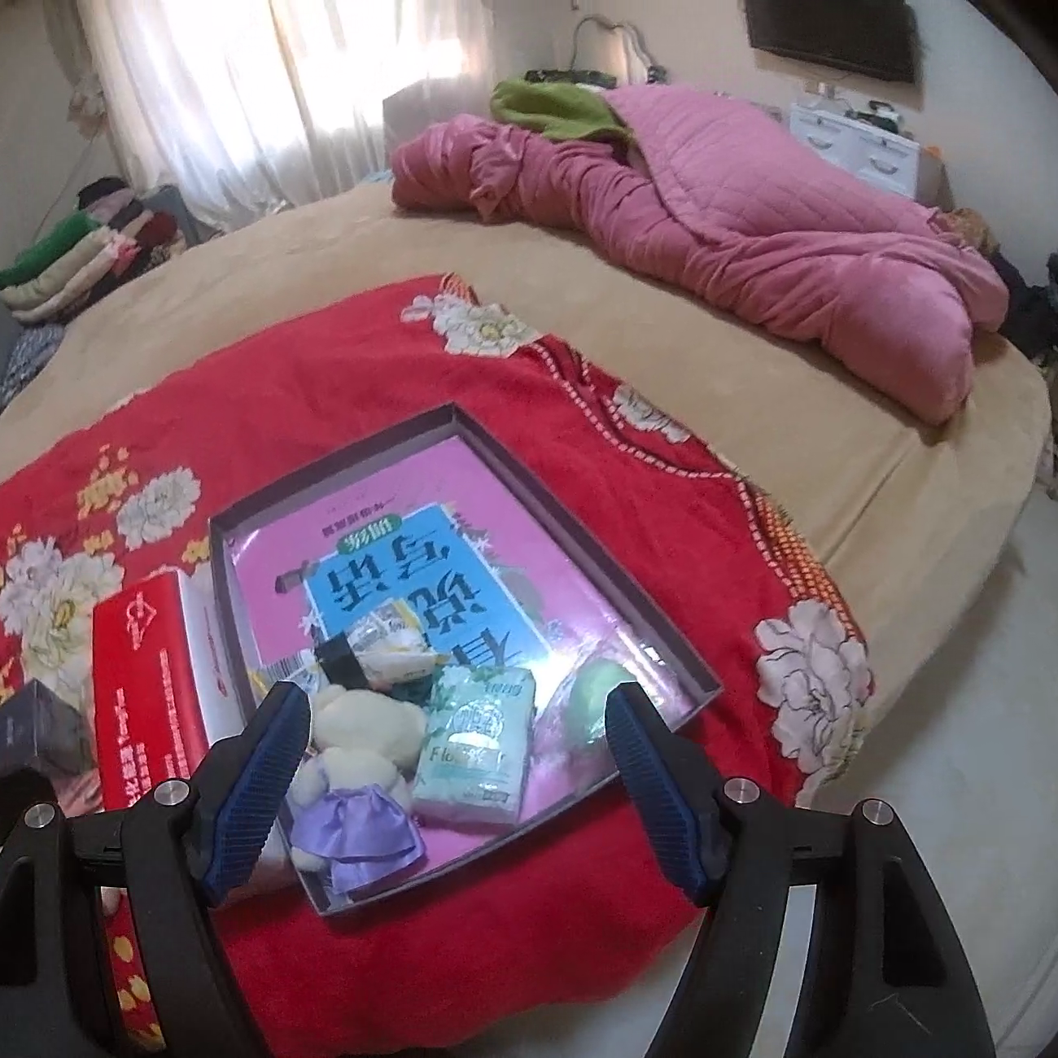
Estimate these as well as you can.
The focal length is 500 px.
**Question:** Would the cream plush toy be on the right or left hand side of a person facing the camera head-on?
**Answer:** Right.

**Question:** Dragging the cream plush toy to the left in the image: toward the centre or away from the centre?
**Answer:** Away from the centre.

